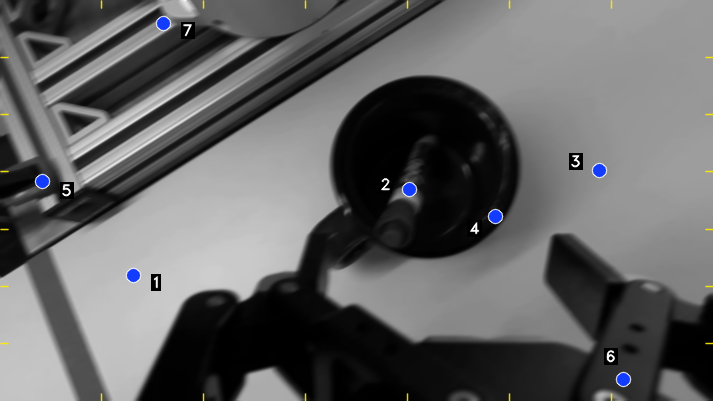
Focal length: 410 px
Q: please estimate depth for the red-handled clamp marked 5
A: 0.297 m
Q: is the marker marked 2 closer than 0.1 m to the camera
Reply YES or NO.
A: NO
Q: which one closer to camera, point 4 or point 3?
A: Point 4
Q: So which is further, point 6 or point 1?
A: Point 1
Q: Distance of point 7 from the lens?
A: 0.322 m
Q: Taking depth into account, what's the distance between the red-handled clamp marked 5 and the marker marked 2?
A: 0.268 m
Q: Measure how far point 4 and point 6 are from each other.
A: 0.147 m
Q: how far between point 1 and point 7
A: 0.202 m
